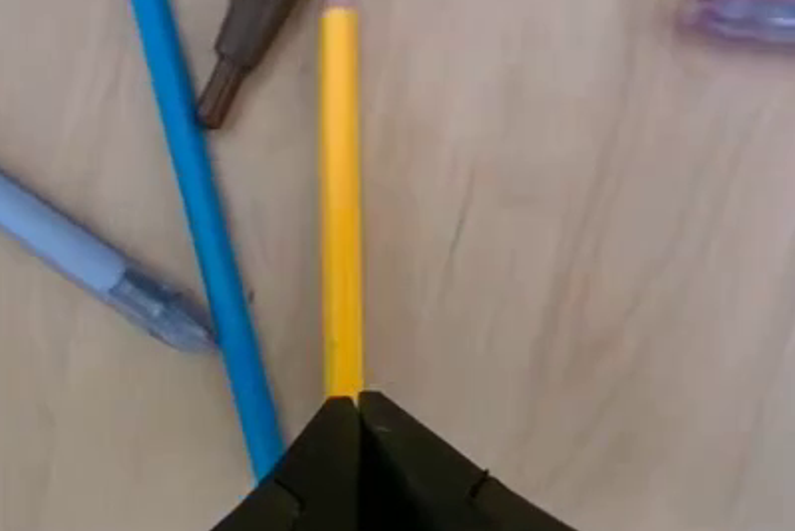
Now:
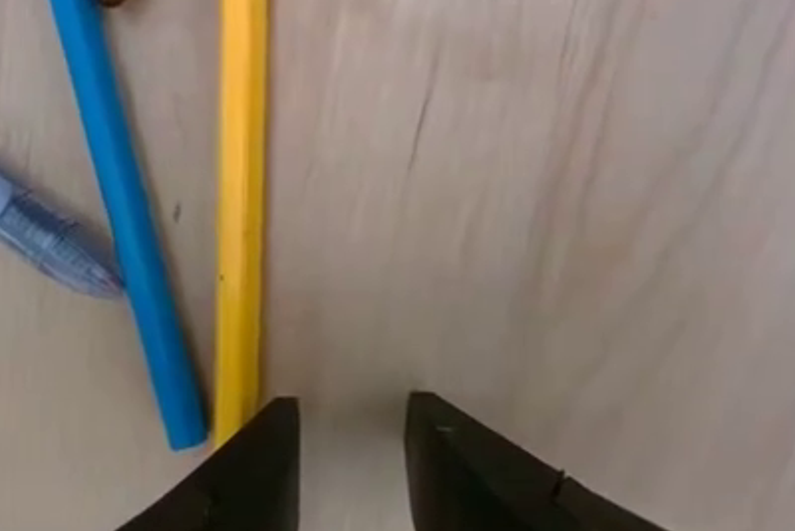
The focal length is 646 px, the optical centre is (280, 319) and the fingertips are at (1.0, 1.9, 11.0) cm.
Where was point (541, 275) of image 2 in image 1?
[547, 363]
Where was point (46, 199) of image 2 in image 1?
[153, 274]
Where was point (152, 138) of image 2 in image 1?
[238, 232]
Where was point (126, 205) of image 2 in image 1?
[224, 281]
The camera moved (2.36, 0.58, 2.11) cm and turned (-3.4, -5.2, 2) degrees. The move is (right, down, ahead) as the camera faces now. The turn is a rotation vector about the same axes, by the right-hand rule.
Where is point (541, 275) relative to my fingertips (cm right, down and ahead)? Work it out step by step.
In image 1: (547, 363)
Lens distortion: small
With the camera's turn undone = (547, 363) rotated by (3.4, 5.2, -2) degrees = (619, 315)
Shift in x = 619 - 541 = 78 px
Pixels from centre = 619 - 280 = 339 px
Depth = (focal length * move right - pixels from centre * move ahead) / shift = (646 * 2.36 - 339 * 2.11) / 78 = (1524.56 - 715.29) / 78 = 809.27 / 78 = 10.4 cm
Right of the camera = (x - centre x) * depth / focal length = (541 - 280) * 10.4 / 646 = 4.2 cm
Down from the camera = (y - centre y) * depth / focal length = (275 - 319) * 10.4 / 646 = -0.7 cm
Offset = (right, down, depth) - fingertips = (4.2, -0.7, 10.4) - (1.0, 1.9, 11.0) = (3.2, -2.6, -0.6) cm
Between the fingers? no
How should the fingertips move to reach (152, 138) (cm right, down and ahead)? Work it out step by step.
In image 1: (238, 232)
Lens distortion: small
With the camera's turn undone = (238, 232) rotated by (3.4, 5.2, -2) degrees = (293, 193)
Shift in x = 293 - 152 = 141 px
Pixels from centre = 293 - 280 = 13 px
Depth = (focal length * move right - pixels from centre * move ahead) / shift = (646 * 2.36 - 13 * 2.11) / 141 = (1524.56 - 27.43) / 141 = 1497.13 / 141 = 10.6 cm
Right of the camera = (x - centre x) * depth / focal length = (152 - 280) * 10.6 / 646 = -2.1 cm
Down from the camera = (y - centre y) * depth / focal length = (138 - 319) * 10.6 / 646 = -3.0 cm
Offset = (right, down, depth) - fingertips = (-2.1, -3.0, 10.6) - (1.0, 1.9, 11.0) = (-3.1, -4.9, -0.4) cm
Between the fingers? no
